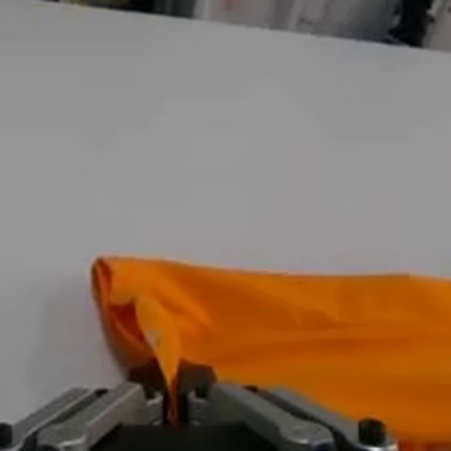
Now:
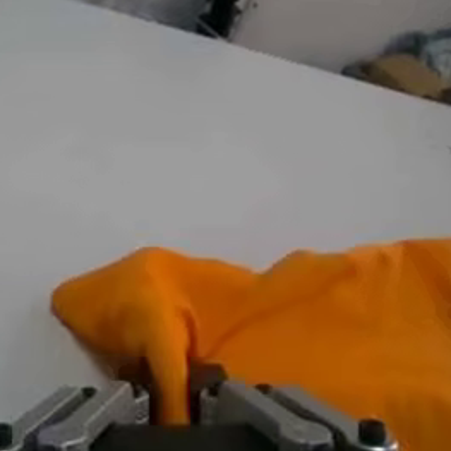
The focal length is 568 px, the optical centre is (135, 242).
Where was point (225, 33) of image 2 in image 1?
[416, 42]
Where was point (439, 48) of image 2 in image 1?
out of view
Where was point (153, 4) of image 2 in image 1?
[337, 23]
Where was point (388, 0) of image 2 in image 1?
out of view
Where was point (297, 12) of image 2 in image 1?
out of view
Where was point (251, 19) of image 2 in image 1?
[446, 25]
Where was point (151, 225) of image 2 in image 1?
[332, 215]
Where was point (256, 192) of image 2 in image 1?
[441, 186]
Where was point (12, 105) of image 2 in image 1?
[203, 121]
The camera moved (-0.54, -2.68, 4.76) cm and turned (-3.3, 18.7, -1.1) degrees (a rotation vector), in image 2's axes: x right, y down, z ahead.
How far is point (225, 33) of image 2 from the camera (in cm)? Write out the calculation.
In image 1: (416, 42)
Lens distortion: small
Corrected for the turn = (416, 42) rotated by (3.3, -18.7, 1.1) degrees = (218, 29)
Disparity in x = 218 − 225 = -7 px, too small to triangulate
Depth ≈ 182.9 cm
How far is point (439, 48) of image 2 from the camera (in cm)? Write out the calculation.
In image 1: out of view, so can't triangulate
Depth ≈ 239.7 cm
